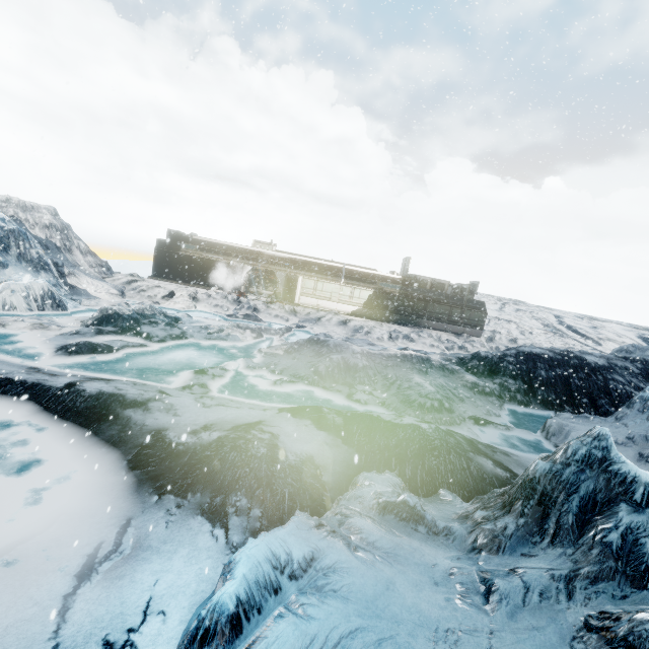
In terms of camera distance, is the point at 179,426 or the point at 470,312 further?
the point at 470,312

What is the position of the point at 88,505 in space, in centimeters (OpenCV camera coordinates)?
(-440, 338, 606)

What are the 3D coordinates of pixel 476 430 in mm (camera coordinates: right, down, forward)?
(5949, 4159, 12734)

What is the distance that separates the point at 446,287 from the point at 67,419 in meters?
31.6

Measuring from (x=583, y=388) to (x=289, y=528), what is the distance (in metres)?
20.2

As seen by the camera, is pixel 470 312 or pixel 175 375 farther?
pixel 470 312

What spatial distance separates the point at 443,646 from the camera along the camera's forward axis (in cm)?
361

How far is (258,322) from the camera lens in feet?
81.3

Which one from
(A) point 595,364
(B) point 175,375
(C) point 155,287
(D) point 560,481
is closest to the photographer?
(D) point 560,481

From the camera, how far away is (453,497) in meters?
7.34

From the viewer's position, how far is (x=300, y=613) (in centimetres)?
414

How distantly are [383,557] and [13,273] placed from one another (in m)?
24.2

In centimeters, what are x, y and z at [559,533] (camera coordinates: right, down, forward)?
(305, 272, 421)

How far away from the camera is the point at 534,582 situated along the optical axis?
12.9ft

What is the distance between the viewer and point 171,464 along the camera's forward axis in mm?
7039

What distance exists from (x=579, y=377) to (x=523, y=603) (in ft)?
64.5

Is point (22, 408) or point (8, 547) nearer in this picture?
point (8, 547)

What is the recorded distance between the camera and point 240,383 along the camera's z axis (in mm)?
13195

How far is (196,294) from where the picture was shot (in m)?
26.5

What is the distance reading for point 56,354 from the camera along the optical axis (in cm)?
1203

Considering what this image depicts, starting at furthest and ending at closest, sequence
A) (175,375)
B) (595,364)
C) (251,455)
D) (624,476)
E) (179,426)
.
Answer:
(595,364)
(175,375)
(179,426)
(251,455)
(624,476)

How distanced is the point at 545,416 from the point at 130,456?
706 inches

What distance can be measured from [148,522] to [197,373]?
7.38 m
